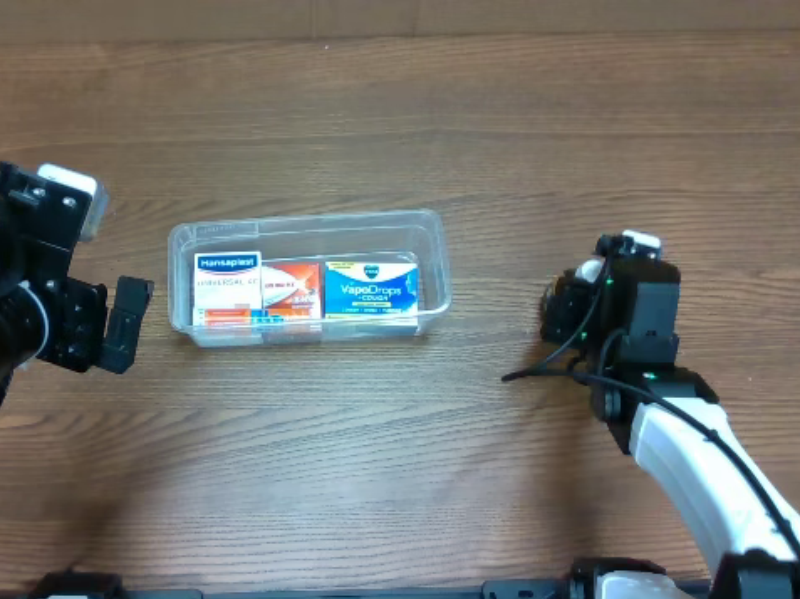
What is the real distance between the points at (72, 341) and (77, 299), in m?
0.031
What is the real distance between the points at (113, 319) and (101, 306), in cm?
2.2
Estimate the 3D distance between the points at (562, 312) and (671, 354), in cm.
13.8
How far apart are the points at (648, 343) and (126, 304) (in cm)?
44.2
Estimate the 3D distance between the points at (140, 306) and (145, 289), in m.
0.013
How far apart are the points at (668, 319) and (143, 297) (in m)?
0.439
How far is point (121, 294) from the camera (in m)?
0.527
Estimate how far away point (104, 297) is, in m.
0.509
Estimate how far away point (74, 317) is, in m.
0.510
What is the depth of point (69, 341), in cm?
51.7
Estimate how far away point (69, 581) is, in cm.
69.2
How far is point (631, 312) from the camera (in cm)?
65.9
